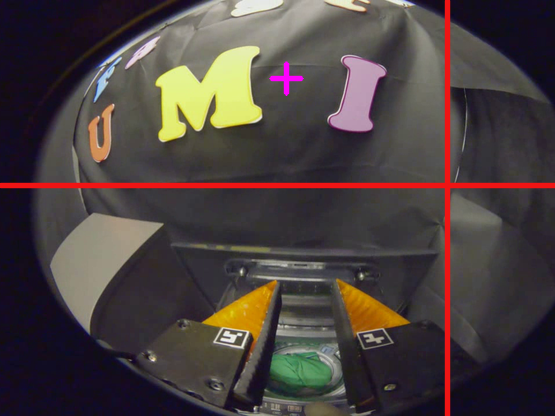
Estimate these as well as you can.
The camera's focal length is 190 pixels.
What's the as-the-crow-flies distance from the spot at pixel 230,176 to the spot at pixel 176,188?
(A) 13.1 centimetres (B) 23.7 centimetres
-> (B)
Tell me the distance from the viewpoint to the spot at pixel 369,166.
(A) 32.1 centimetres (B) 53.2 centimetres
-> (B)
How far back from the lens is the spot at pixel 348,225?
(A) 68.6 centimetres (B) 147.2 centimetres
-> (A)
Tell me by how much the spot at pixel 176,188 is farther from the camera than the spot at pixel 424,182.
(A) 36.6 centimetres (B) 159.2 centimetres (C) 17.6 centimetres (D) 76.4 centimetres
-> (C)
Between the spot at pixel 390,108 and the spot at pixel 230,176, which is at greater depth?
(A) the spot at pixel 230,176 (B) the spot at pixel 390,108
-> (A)
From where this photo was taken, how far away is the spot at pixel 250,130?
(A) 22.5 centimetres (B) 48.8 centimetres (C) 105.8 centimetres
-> (B)
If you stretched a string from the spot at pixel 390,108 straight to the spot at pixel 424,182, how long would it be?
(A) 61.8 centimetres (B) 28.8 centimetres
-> (B)
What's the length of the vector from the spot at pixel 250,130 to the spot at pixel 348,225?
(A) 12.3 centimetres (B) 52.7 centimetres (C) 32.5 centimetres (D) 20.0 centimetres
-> (B)
